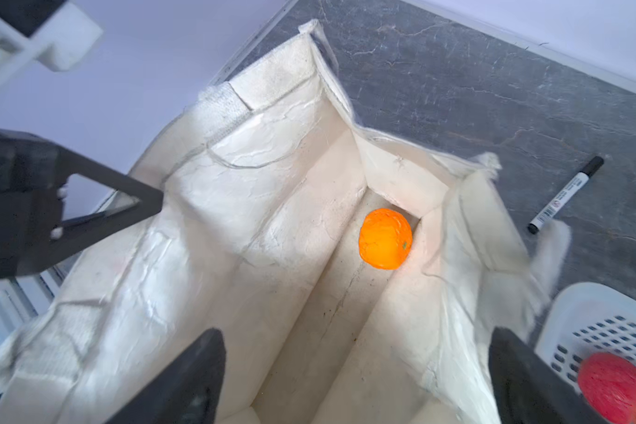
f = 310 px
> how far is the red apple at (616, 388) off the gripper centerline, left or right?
Right by 23.9 centimeters.
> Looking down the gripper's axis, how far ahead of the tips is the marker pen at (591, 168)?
Roughly 30.5 centimeters.
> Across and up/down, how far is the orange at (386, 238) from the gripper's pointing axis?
Right by 4.0 centimeters, then down by 14.9 centimeters.
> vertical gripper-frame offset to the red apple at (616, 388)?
Down by 21.0 centimeters.
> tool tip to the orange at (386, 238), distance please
Roughly 28.1 centimeters.
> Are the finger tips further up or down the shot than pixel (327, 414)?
Up.
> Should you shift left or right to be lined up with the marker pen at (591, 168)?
Right.
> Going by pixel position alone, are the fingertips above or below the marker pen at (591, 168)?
Below.
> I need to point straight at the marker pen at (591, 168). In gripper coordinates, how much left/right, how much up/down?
Right by 31.5 centimeters, then down by 9.9 centimeters.
